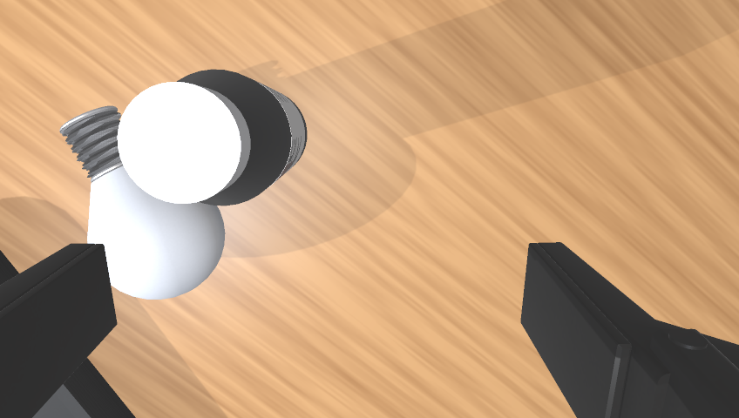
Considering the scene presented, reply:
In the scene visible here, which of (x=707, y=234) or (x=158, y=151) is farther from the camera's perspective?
(x=707, y=234)

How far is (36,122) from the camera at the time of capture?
0.799 ft

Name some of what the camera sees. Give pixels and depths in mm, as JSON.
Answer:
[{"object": "bottle", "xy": [210, 138], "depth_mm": 123}, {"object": "bulb", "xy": [140, 222], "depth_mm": 200}]

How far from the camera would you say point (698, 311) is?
27.9cm

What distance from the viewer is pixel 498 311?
0.273 m

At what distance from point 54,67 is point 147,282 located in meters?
0.121

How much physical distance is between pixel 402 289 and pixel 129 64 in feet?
0.585

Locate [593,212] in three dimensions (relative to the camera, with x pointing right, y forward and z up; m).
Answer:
(0.120, 0.266, -0.002)

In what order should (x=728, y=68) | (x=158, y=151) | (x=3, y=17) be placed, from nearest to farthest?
(x=158, y=151)
(x=3, y=17)
(x=728, y=68)

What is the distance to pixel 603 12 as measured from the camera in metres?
0.248

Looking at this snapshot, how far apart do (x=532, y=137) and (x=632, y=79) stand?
5.9 cm

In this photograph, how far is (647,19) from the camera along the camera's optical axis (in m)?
0.250

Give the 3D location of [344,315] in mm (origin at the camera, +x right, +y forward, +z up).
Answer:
(-13, 269, -58)

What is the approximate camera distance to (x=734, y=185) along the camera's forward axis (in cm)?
26.7

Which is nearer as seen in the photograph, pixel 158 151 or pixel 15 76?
pixel 158 151

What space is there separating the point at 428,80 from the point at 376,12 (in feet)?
0.136

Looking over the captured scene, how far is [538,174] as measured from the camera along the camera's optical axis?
261mm

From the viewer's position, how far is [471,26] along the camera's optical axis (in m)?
0.246
